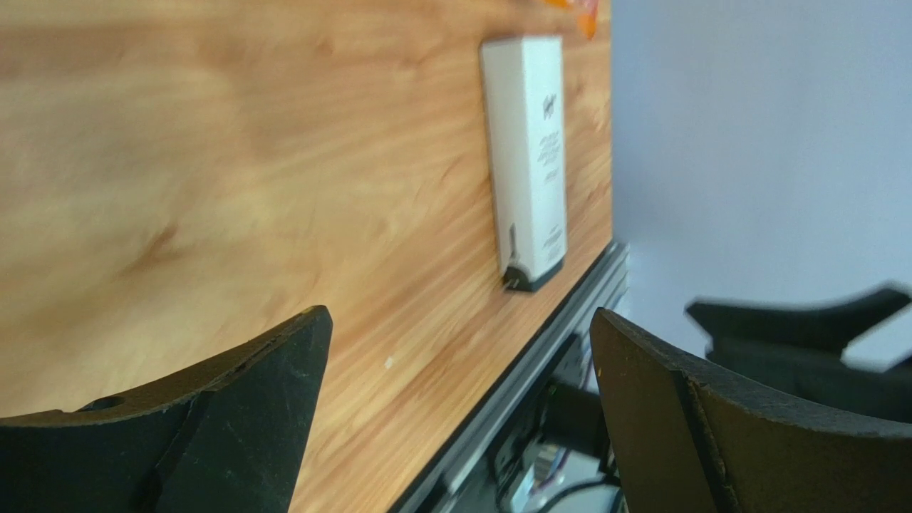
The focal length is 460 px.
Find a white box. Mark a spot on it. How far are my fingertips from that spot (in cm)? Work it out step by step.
Where the fingertips would meet: at (460, 320), depth ≈ 14.9 cm
White box: at (521, 59), depth ≈ 28.8 cm
Ahead = object depth - fingertip depth = 28.8 - 14.9 = 13.9 cm
Right of the fingertips ≈ 3.7 cm
Down from the fingertips ≈ -14.5 cm
Distance = √(ahead² + right² + down²) = √(13.9² + 3.7² + (-14.5)²) = 20.4 cm
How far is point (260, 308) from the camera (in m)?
0.194
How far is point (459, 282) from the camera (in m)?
0.318
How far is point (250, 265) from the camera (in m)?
0.188
